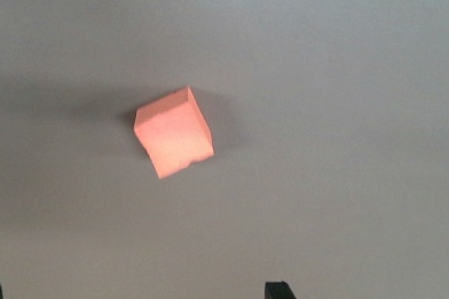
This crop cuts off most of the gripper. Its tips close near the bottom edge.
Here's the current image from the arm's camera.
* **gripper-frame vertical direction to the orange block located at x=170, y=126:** up
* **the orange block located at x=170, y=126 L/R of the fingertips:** right
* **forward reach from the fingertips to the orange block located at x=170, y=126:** 27.7 cm
